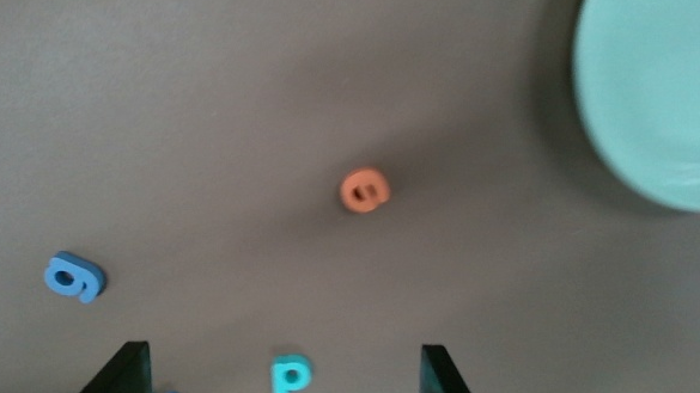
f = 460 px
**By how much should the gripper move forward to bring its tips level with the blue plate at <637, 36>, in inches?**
4.1 in ahead.

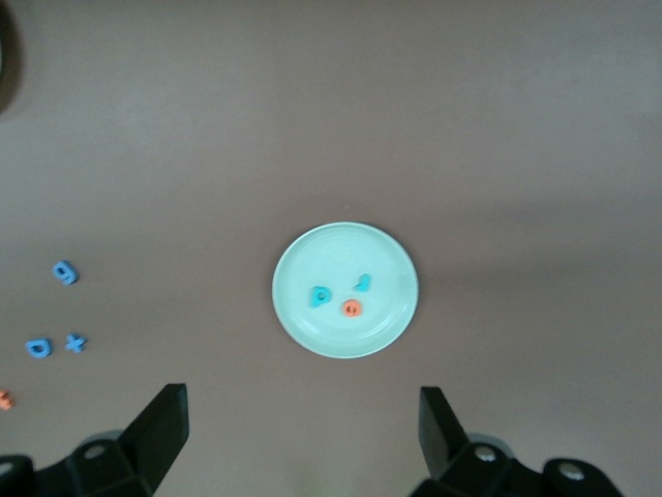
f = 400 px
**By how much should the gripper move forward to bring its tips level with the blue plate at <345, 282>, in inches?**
15.9 in ahead.

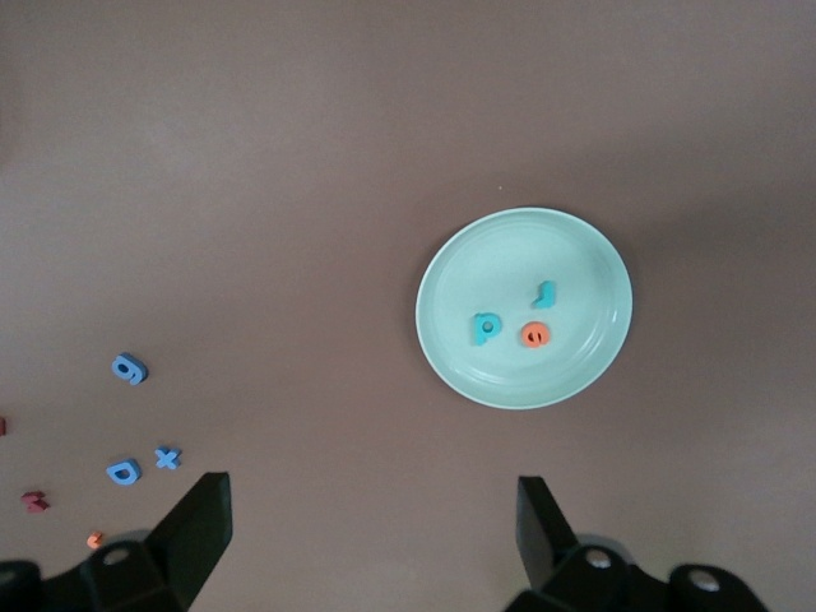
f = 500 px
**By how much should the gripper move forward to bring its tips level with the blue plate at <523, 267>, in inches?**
12.0 in ahead.

